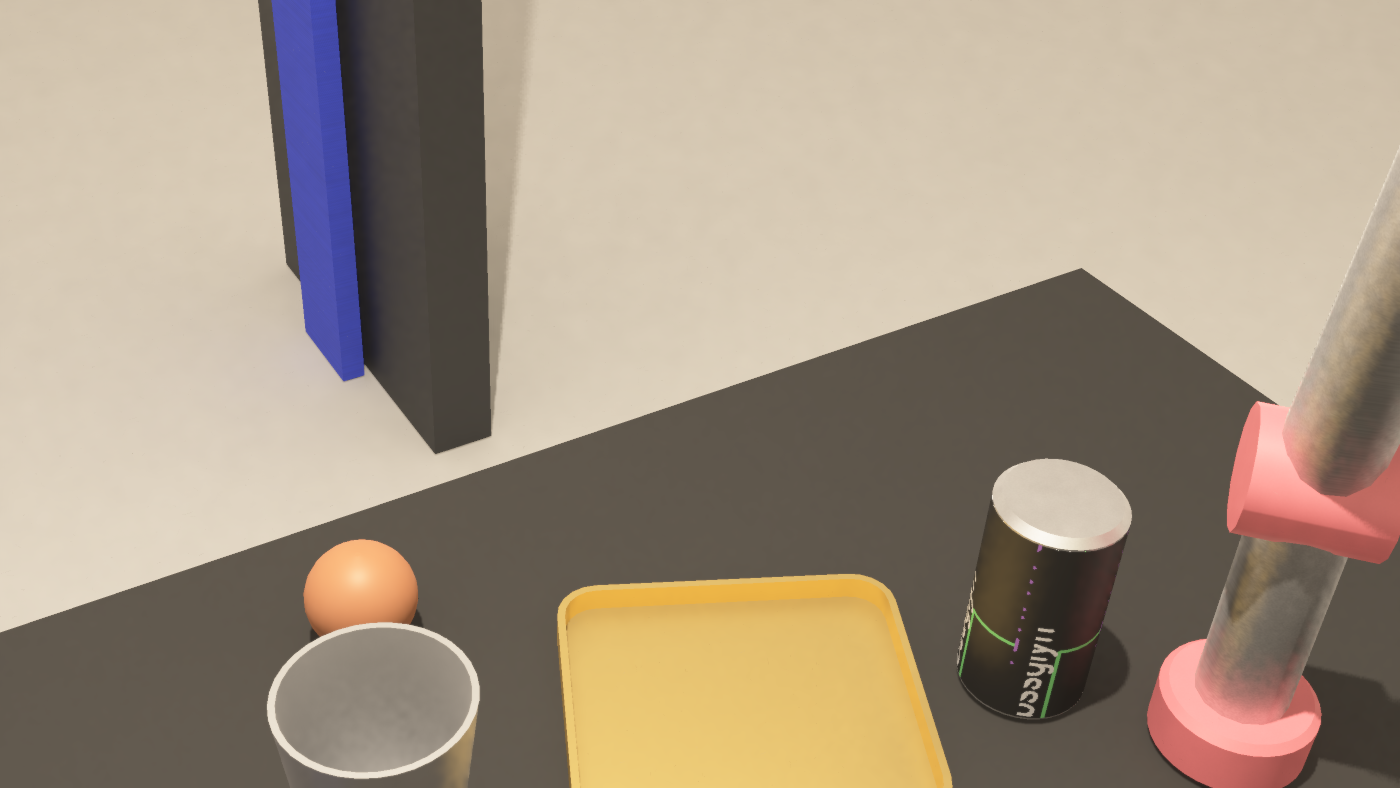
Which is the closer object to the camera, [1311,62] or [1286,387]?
[1286,387]

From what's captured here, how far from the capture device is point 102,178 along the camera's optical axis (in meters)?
2.93

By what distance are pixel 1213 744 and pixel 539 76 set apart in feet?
9.02

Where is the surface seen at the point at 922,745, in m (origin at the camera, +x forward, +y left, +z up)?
(0.812, -0.109, -0.173)

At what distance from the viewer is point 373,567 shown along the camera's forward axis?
816mm

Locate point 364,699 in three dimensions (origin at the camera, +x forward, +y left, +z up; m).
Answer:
(0.722, 0.146, -0.133)

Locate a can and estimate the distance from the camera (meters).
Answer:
(1041, 587), 0.777 meters

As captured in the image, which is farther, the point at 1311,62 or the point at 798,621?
the point at 1311,62

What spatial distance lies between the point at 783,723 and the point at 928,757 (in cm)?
7.3

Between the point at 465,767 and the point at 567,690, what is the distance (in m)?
0.13

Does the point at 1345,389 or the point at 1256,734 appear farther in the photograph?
the point at 1256,734

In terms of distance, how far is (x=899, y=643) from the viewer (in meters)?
0.85

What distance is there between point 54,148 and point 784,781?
8.536 feet

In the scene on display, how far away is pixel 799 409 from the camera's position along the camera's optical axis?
1.03 meters

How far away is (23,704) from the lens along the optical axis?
804 mm

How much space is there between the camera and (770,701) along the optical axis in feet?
2.72

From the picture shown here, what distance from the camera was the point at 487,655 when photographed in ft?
2.78

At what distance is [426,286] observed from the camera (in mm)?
2192
